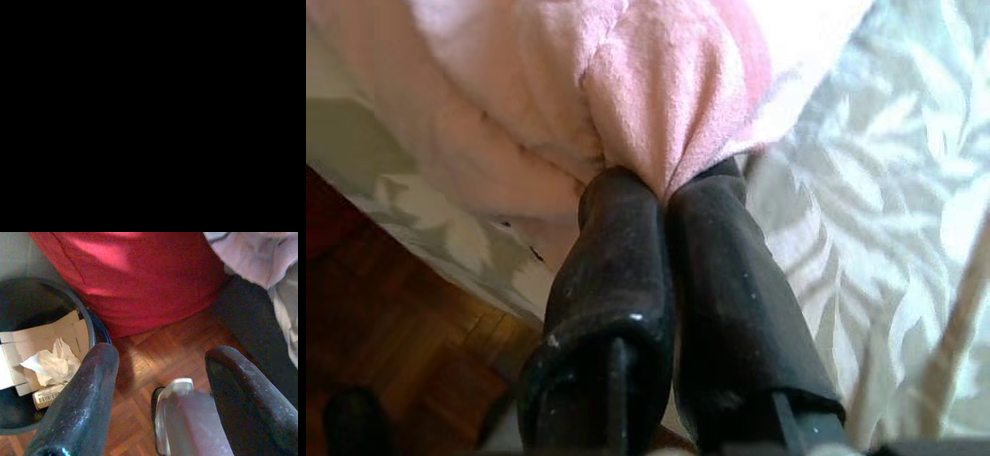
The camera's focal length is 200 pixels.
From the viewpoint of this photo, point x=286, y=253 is 0.263 m away.
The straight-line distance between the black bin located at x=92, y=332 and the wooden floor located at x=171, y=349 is 0.320 m.
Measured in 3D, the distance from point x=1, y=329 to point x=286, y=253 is 0.572 m.
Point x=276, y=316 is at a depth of 0.380 m.
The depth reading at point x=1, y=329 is 0.451 m.
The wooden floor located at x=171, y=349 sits 0.621 m from the camera.
